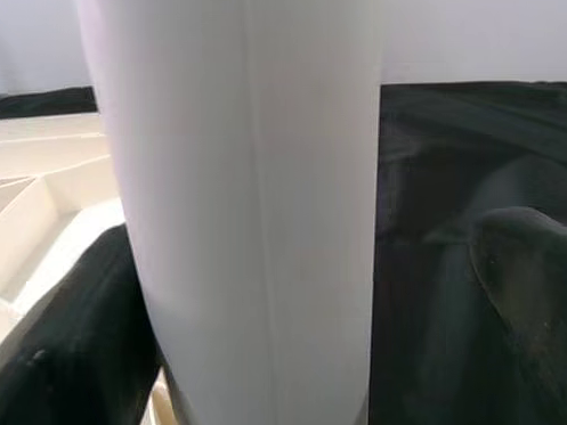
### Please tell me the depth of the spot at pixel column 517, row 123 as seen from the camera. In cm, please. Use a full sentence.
From the viewpoint of this photo, the spot at pixel column 517, row 123 is 42.6 centimetres away.

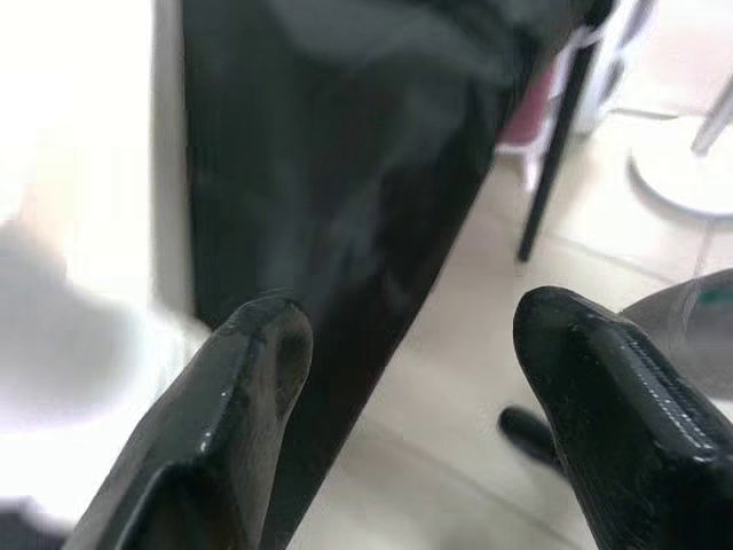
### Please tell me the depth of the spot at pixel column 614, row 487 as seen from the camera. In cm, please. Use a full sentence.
From the viewpoint of this photo, the spot at pixel column 614, row 487 is 6.5 centimetres away.

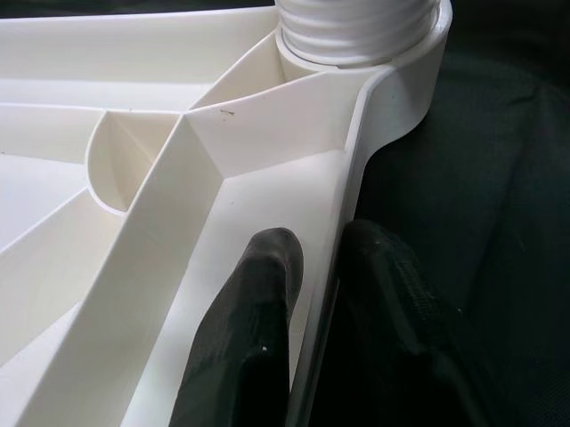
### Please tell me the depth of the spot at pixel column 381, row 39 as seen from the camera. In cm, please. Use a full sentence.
From the viewpoint of this photo, the spot at pixel column 381, row 39 is 10.0 centimetres away.

